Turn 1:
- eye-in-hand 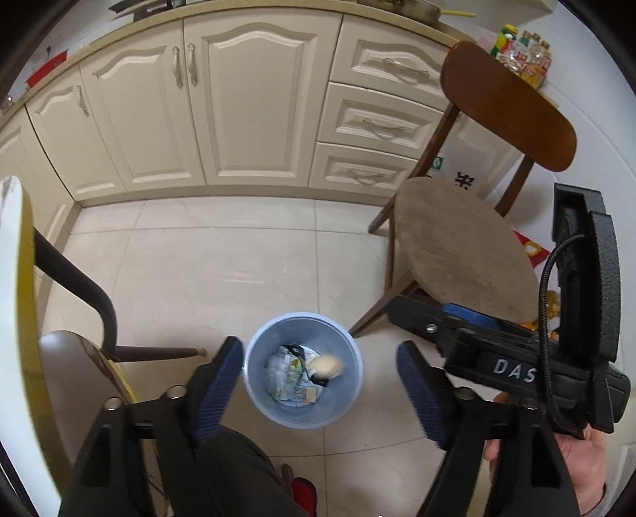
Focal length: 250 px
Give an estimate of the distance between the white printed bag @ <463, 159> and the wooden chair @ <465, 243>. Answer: approx. 44cm
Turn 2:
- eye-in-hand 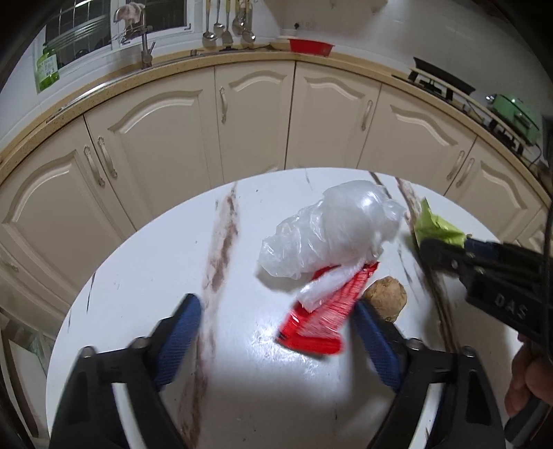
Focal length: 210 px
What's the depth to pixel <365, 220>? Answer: approx. 11cm
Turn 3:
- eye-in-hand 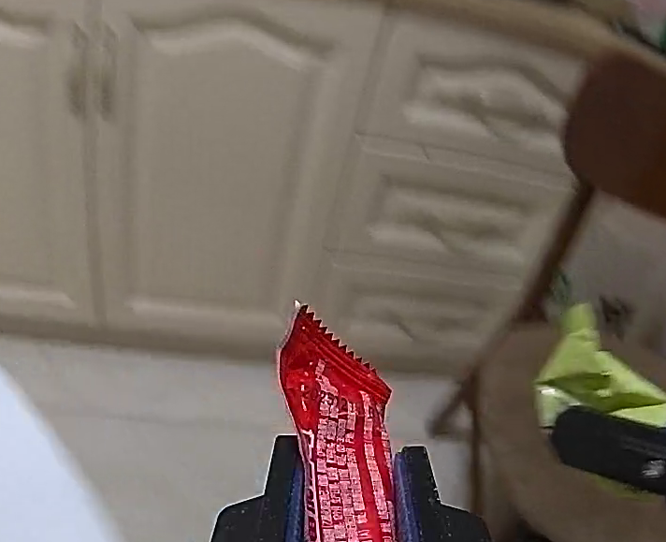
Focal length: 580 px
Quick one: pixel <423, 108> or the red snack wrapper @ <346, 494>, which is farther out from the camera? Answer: pixel <423, 108>
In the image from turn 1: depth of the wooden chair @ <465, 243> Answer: approx. 49cm
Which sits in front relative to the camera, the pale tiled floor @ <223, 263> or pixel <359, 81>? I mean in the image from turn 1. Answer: pixel <359, 81>
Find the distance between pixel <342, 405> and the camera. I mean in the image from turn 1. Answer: approx. 49cm
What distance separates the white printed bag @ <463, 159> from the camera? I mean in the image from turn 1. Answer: approx. 70cm
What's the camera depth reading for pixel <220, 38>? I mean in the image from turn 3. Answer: approx. 82cm
